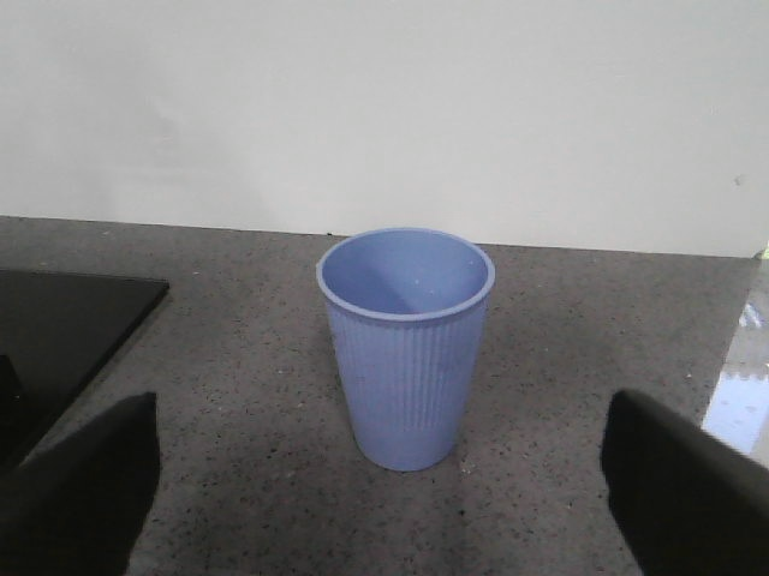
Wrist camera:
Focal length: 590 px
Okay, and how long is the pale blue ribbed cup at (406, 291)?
11.9 cm
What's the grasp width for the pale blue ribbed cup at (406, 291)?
6.9 cm
